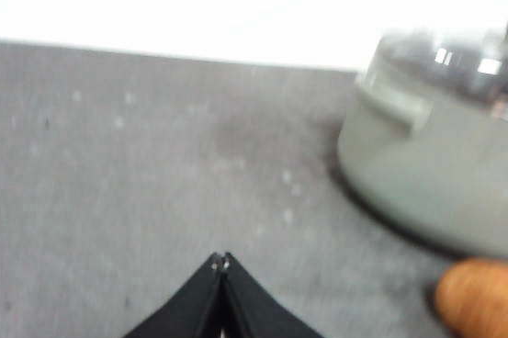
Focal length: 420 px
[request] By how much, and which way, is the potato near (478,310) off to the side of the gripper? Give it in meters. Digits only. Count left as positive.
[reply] -0.172
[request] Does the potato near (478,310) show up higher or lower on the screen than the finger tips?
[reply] lower
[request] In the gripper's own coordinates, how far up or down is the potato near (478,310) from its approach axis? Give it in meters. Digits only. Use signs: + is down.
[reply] 0.107
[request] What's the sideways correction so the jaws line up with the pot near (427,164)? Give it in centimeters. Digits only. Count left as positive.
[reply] -16.8
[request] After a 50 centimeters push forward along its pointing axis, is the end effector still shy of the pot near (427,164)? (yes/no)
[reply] no
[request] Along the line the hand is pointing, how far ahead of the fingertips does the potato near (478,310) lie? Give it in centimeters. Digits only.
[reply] 11.7
